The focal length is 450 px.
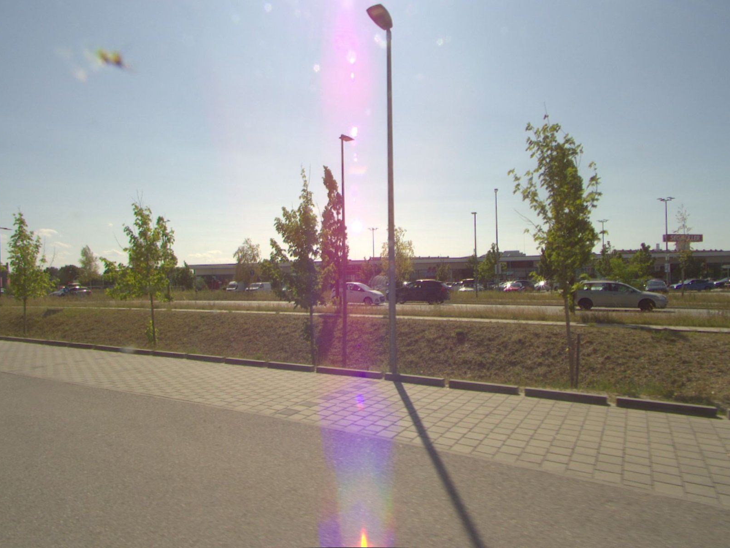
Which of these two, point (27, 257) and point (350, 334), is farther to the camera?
point (27, 257)

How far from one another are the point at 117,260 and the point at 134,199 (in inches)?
90.2

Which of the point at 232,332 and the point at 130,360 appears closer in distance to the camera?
the point at 130,360

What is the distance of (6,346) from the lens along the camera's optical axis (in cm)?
1123

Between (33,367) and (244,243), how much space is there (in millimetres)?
42759

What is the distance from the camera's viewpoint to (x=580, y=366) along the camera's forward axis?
1039 centimetres

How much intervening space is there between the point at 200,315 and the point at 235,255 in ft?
102

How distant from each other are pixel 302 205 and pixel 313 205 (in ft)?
1.19

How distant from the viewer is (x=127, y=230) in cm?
1581

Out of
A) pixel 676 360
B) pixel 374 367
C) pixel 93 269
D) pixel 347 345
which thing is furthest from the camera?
pixel 93 269

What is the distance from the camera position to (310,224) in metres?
13.1

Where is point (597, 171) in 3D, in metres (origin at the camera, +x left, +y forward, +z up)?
(-5.19, 10.19, 2.21)

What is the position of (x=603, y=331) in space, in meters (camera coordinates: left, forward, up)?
(-6.78, 12.92, -1.57)

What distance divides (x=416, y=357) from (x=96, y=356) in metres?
8.95

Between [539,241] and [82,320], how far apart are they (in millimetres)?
21973

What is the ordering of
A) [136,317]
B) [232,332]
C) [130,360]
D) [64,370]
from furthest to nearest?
[136,317] > [232,332] > [130,360] > [64,370]

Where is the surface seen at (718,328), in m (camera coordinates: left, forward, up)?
(-11.32, 14.63, -1.68)

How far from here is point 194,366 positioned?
8.55 m

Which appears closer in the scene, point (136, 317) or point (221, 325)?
point (221, 325)

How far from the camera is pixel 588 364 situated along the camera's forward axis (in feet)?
38.8

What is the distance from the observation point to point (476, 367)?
42.9 ft

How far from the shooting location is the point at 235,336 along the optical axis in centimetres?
1808

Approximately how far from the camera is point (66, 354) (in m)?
9.98
